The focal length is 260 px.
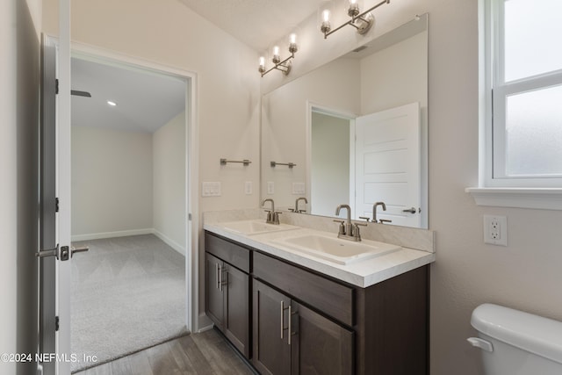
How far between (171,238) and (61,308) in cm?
404

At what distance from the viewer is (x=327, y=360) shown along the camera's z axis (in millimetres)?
1136

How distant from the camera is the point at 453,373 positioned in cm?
124

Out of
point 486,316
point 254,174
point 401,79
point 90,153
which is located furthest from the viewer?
point 90,153

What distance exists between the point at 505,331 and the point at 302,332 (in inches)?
30.9

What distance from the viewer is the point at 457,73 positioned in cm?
122

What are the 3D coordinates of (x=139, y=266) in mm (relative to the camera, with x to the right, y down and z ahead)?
(-2018, 1125, 3744)

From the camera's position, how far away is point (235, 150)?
2418 mm

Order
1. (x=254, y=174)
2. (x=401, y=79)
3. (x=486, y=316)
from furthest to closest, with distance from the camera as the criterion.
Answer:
(x=254, y=174) → (x=401, y=79) → (x=486, y=316)

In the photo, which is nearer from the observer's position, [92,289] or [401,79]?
[401,79]

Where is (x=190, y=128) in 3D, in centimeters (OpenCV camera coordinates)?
(-74, -48, 216)

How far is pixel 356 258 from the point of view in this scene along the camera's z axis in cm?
116

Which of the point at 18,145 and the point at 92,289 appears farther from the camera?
the point at 92,289

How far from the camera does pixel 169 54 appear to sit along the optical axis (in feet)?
6.77

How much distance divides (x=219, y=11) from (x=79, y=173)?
481cm

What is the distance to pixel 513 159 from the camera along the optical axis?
44.8 inches

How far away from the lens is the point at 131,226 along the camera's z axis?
5.75 meters

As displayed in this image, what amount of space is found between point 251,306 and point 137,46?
199cm

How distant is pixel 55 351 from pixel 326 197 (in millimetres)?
1687

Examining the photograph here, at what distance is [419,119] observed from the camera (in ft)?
4.53

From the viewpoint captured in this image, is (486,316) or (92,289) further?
(92,289)

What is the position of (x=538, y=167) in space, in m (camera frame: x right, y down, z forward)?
(1.04, -0.08, 1.07)

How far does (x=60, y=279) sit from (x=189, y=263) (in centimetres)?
120
